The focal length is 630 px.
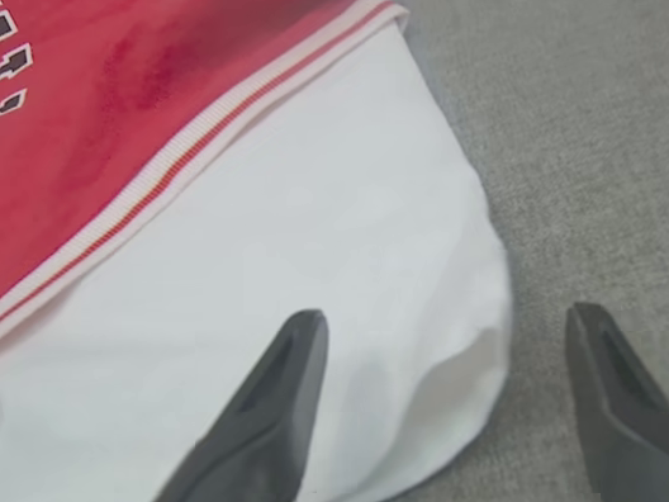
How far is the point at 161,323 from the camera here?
13.9cm

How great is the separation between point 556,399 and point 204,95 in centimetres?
12.4

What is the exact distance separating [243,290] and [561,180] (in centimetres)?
6.9

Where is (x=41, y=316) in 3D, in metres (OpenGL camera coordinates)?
(-0.068, -0.015, -0.159)

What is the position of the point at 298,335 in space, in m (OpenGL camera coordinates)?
(-0.005, -0.012, -0.095)

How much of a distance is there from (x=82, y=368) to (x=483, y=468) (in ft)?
0.28

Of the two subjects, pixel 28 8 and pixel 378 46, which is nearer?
pixel 378 46

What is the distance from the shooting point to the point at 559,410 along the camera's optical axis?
0.10m

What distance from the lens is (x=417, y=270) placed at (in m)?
0.12

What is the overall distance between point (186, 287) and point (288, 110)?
5.1 cm

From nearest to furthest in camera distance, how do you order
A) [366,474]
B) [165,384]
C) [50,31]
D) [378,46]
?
[366,474]
[165,384]
[378,46]
[50,31]

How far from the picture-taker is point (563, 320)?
10.5 cm

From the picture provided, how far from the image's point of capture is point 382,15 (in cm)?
16.5

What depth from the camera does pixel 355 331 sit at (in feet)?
0.38

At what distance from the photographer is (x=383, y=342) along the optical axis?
4.42 inches

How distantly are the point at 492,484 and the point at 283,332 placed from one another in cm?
4.0

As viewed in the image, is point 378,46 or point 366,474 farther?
point 378,46

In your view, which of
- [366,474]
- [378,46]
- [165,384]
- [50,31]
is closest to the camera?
[366,474]

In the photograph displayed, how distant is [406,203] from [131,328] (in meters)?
0.06

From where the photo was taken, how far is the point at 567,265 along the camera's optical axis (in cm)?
11.0

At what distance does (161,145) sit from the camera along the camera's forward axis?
0.17 metres

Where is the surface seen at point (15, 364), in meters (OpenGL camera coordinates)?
(-0.069, -0.025, -0.150)

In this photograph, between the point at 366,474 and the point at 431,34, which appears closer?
the point at 366,474
